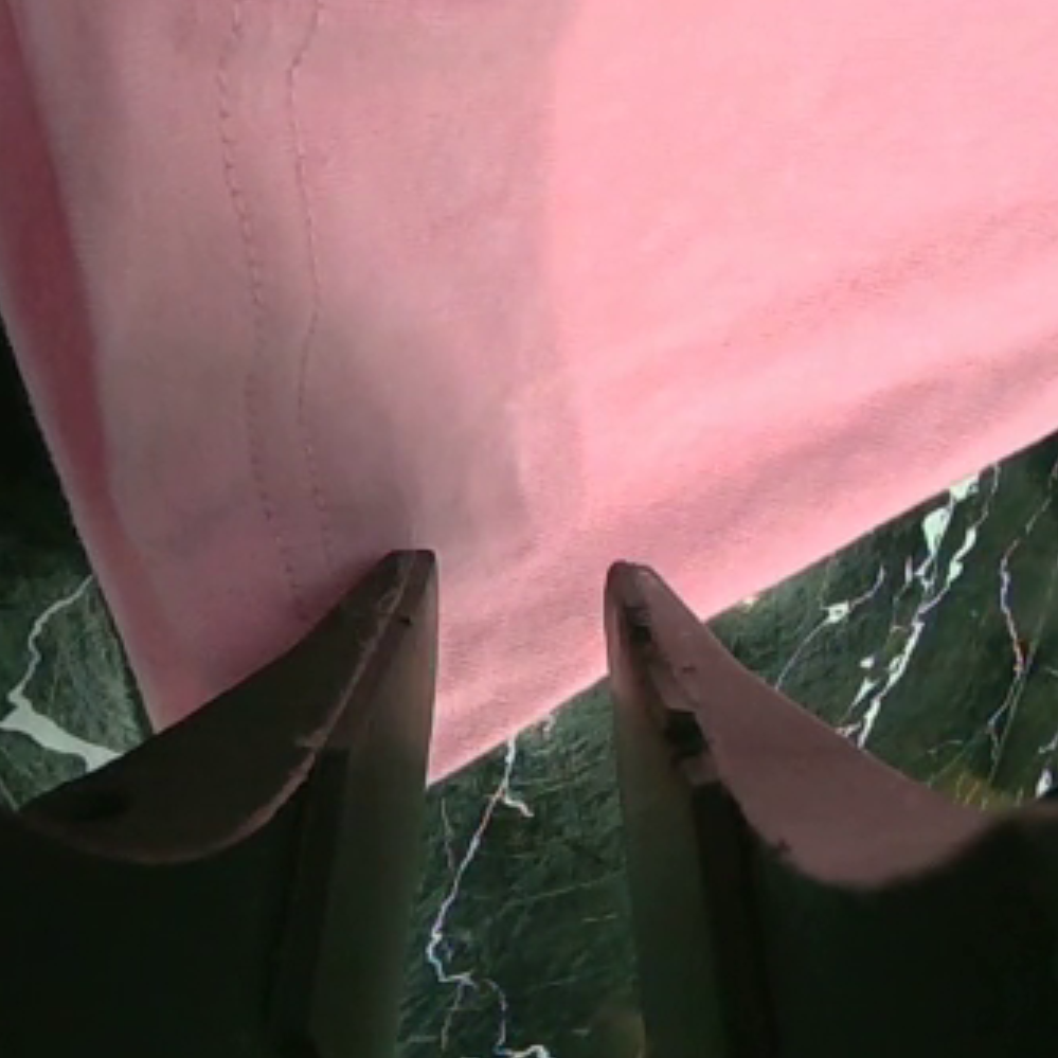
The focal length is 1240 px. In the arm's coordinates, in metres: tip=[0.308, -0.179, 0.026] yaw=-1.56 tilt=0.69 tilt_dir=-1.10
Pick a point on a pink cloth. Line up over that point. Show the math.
Pink cloth: pixel (563, 119)
Going straight down, the gripper lands at: (476, 555)
Error right in the image ≈ 0.009 m
Error up in the image ≈ 0.056 m
Image right, in the arm's axes = (cos(yaw), sin(yaw)) = (cos(-1.56), sin(-1.56)) = (0.011, -1.000)
Image up, in the arm's axes = (-sin(yaw), cos(yaw)) = (1.000, 0.011)
Move = error right × image right + error up × image up = 0.009 × (0.011, -1.000) + 0.056 × (1.000, 0.011) = (0.056, -0.008) m
Goal = tip + move = (0.308, -0.179) + (0.056, -0.008) = (0.364, -0.187) m
Length of the move = √(0.056² + (-0.008)²) = 0.057 m
Lined up before moving (within 0.02 m)? 0.057 ≥ 0.02, so no
